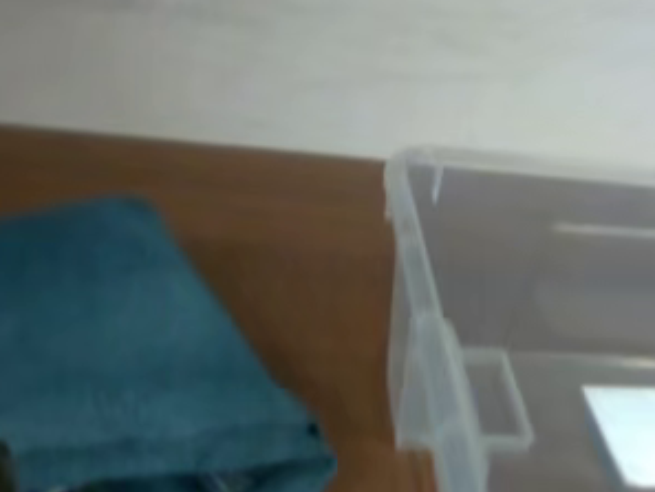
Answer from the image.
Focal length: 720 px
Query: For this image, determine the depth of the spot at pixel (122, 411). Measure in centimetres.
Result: 31.1 cm
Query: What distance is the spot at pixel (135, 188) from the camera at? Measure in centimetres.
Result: 57.2 cm
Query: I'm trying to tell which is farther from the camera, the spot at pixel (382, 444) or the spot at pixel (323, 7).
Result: The spot at pixel (323, 7)
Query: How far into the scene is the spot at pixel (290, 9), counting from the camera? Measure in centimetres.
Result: 58.7 cm
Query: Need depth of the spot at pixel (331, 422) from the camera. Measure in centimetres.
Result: 39.3 cm
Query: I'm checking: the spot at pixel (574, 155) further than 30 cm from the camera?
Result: Yes
